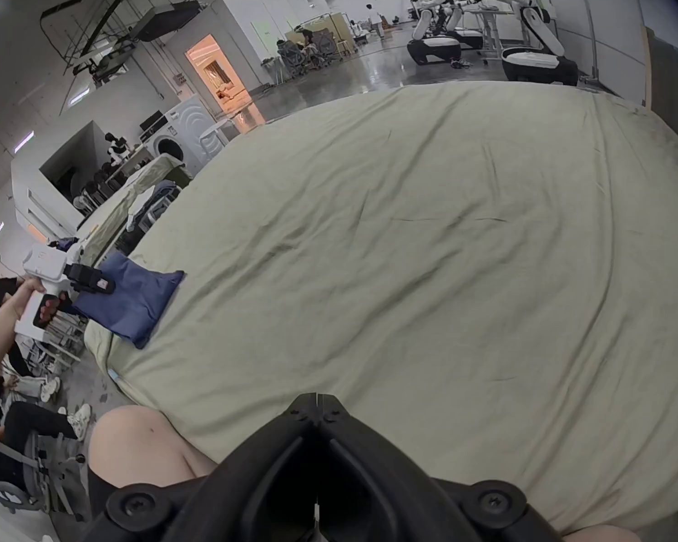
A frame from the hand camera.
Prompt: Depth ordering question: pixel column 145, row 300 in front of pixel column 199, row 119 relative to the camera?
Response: yes

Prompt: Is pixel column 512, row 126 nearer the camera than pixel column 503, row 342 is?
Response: no

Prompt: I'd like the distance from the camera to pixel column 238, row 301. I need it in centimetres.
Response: approximately 37.6 cm

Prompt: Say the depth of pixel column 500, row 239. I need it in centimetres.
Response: approximately 28.9 cm

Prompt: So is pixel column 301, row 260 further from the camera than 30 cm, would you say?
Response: yes

